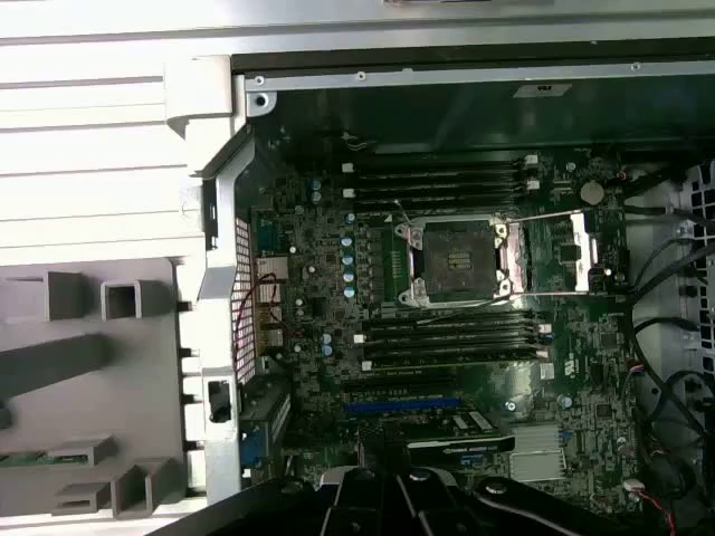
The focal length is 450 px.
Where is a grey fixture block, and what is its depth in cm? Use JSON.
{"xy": [34, 367], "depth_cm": 28.8}
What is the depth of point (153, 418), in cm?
37.1
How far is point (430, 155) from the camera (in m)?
0.364
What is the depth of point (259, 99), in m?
0.217
